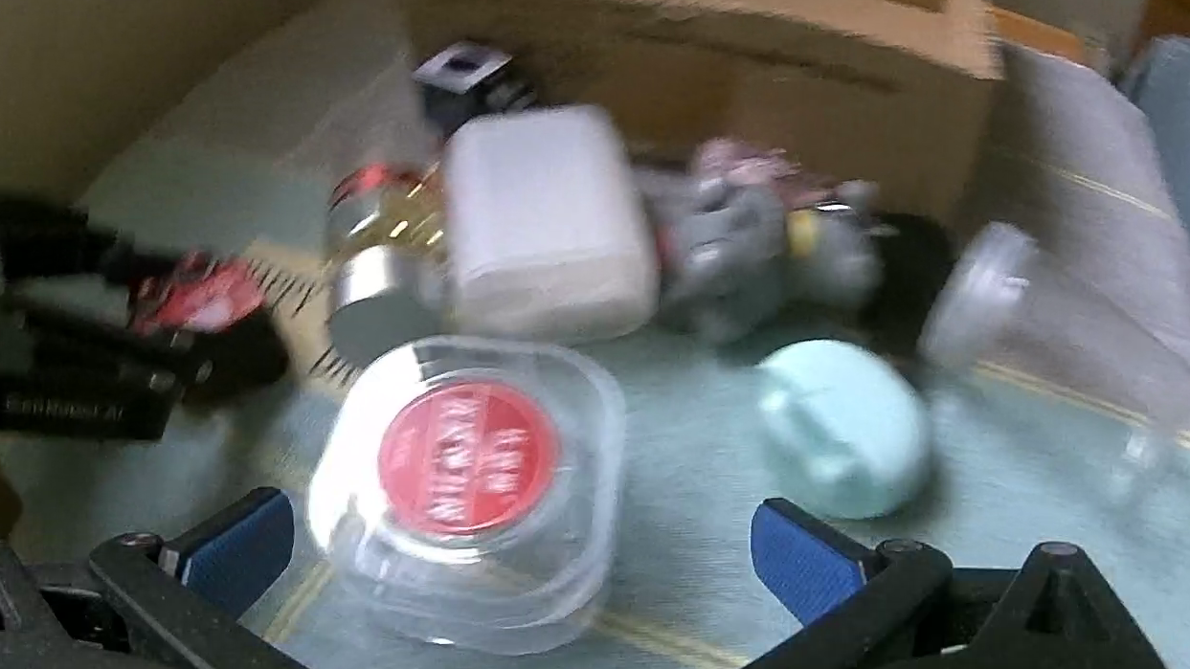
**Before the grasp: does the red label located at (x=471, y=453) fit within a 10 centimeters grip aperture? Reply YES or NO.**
YES.

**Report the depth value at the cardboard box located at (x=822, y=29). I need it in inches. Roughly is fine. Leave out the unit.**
9

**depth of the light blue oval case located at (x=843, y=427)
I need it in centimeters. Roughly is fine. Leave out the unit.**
18

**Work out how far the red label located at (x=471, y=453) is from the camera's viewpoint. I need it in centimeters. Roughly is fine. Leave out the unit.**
17

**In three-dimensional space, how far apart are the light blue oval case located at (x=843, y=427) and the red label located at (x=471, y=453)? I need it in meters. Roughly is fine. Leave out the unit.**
0.10

